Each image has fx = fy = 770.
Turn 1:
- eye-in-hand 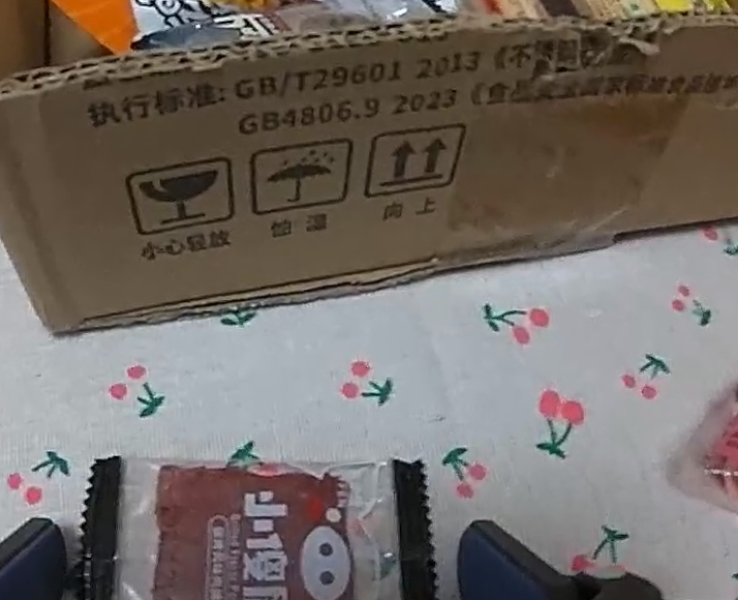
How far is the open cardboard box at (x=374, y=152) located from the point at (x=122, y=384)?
7.8 cm
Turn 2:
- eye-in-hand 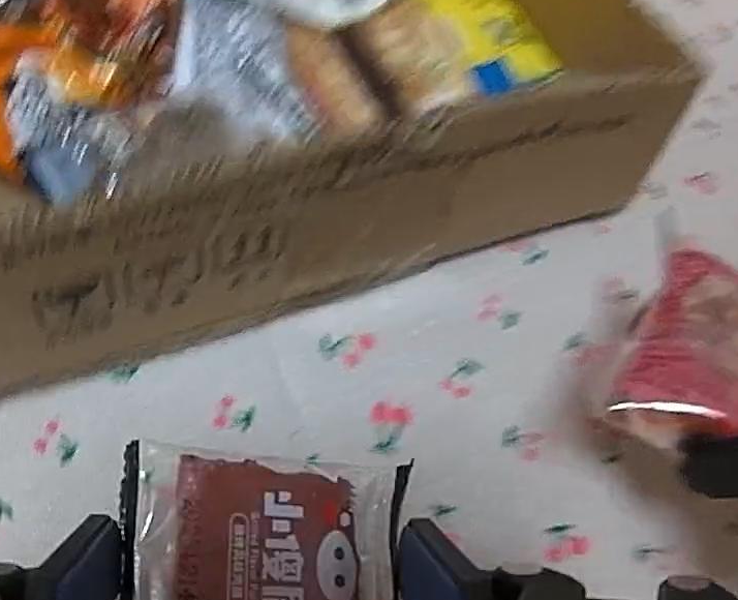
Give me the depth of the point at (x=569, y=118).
21.8 cm
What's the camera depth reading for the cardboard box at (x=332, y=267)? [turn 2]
23.0 cm
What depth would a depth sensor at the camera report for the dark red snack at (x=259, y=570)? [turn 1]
14.1 cm
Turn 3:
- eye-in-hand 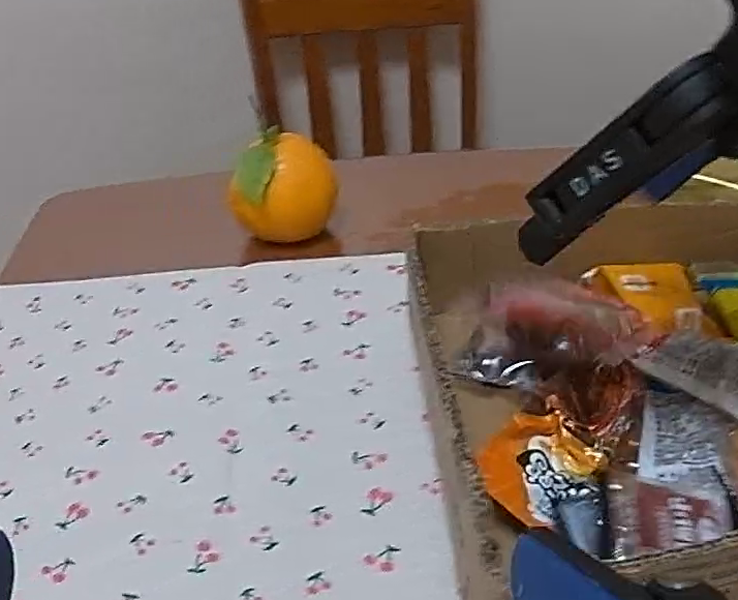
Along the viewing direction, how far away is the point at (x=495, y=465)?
30.9 cm
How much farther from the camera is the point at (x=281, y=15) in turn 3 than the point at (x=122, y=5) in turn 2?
88.7 cm
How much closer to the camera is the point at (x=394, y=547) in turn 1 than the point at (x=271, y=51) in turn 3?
102.9 cm
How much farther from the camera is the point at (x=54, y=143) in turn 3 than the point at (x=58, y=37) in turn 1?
107.6 cm
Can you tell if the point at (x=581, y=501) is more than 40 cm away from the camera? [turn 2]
nope
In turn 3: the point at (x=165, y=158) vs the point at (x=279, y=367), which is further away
the point at (x=165, y=158)
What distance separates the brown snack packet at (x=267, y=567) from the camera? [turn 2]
14.0 cm
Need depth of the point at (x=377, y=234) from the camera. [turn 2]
22.6 cm
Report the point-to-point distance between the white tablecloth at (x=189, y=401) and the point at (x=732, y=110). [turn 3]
31.6 cm
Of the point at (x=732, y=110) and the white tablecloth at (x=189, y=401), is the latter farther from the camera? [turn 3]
yep
